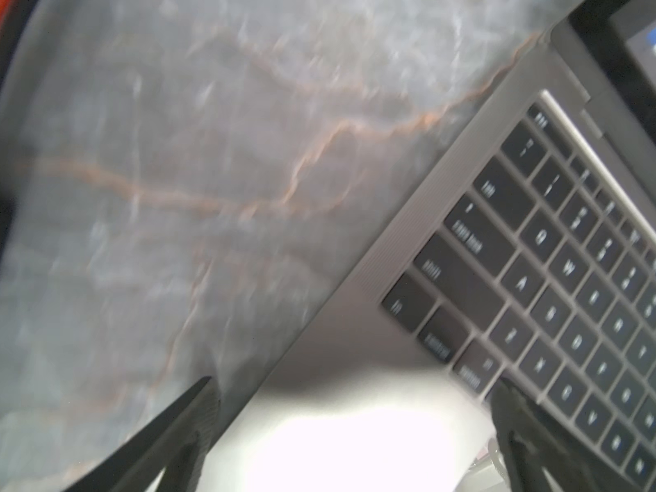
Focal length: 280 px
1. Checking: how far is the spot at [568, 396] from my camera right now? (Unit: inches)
4.4
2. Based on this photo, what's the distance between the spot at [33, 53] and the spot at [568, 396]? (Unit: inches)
8.9
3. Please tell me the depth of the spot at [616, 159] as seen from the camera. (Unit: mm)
111
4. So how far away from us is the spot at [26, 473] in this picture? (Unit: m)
0.097
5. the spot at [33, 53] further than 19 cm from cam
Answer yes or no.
no
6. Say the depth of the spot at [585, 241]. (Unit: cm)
11.1
